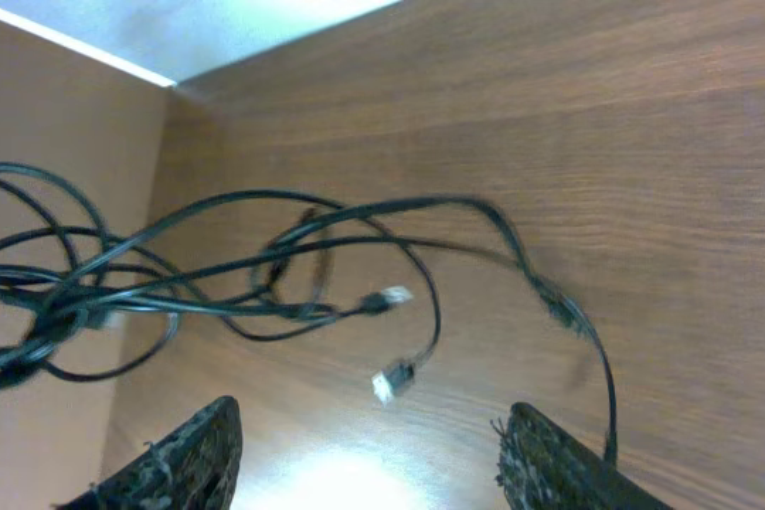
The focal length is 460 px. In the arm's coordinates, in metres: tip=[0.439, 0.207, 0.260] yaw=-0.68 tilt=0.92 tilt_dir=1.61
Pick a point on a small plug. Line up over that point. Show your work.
Small plug: at (395, 377)
Going straight down, the gripper lands at: (652, 377)
Offset right in the image ≈ -0.207 m
Offset up in the image ≈ -0.005 m
Image right, in the arm's axes = (cos(yaw), sin(yaw)) = (cos(-0.68), sin(-0.68)) = (0.778, -0.629)
Image up, in the arm's axes = (-sin(yaw), cos(yaw)) = (0.629, 0.778)
Move = offset right · image right + offset up · image up = -0.207 · (0.778, -0.629) + (-0.005) · (0.629, 0.778) = (-0.164, 0.126) m
Target = tip + move = (0.439, 0.207) + (-0.164, 0.126) = (0.275, 0.333) m
Length of the move = √((-0.164)² + 0.126²) = 0.207 m
Lined up already (within 0.02 m)? 0.207 ≥ 0.02, so no
